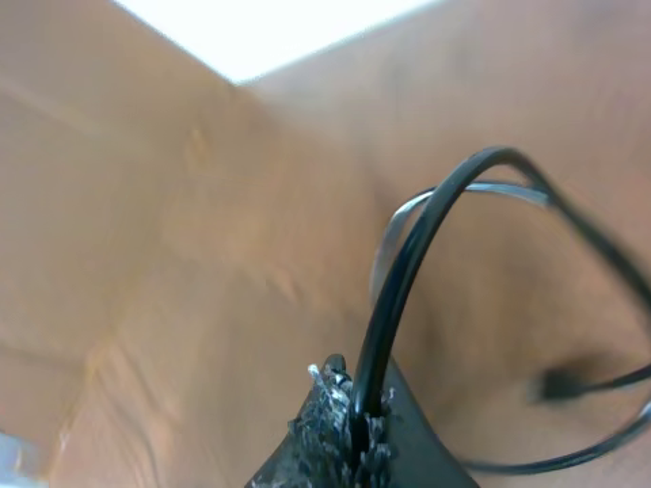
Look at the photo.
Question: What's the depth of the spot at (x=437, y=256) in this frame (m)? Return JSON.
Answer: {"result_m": 0.297}

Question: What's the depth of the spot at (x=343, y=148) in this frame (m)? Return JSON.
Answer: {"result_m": 0.435}

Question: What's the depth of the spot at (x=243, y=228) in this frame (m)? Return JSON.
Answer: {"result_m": 0.534}

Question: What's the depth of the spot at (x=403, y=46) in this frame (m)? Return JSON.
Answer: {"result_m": 0.423}

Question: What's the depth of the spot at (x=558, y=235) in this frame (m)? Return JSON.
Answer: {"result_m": 0.239}

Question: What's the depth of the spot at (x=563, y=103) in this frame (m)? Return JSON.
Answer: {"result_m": 0.266}

